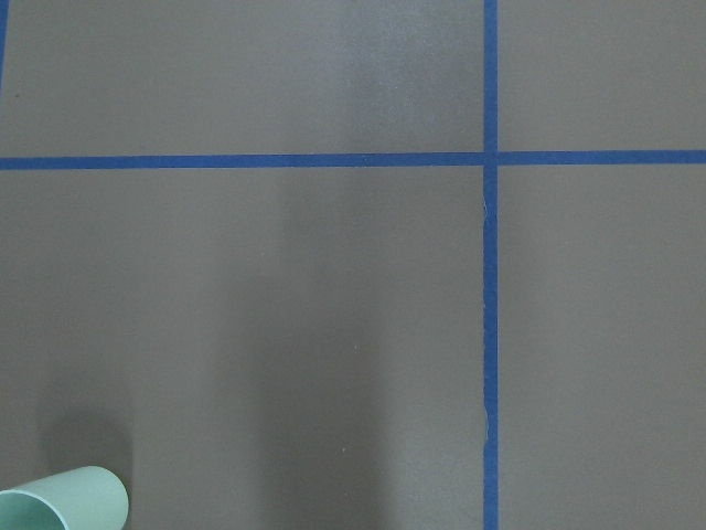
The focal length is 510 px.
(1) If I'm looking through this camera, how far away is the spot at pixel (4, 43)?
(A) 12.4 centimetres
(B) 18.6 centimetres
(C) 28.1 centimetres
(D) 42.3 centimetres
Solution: (D)
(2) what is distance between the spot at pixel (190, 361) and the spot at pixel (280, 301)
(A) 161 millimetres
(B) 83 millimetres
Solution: (B)
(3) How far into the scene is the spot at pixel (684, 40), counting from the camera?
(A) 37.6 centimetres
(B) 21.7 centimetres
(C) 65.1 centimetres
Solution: (A)
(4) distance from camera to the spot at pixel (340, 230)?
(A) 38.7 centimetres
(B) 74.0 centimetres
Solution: (A)
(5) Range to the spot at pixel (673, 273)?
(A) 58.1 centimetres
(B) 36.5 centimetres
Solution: (B)
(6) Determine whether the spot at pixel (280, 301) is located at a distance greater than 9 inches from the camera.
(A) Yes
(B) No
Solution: (A)
